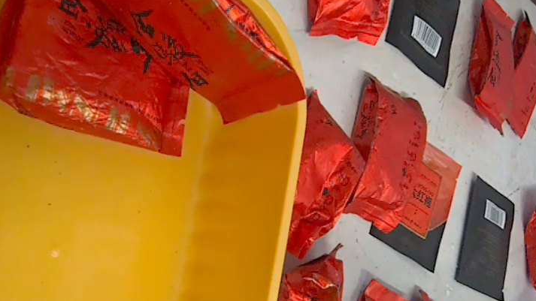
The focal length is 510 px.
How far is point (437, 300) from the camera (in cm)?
41.5
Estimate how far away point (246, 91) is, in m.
0.247
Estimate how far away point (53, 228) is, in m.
0.233
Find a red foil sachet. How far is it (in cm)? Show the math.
Location: (61, 62)
Opposite edges: (69, 128), (112, 14)
Apparent size = sqrt((112 - 69)**2 + (128 - 14)**2) = 122 px
True size ~ 5.3 cm
Distance = focal length * true size / apparent size = 510 * 5.3 / 122 = 22.2 cm
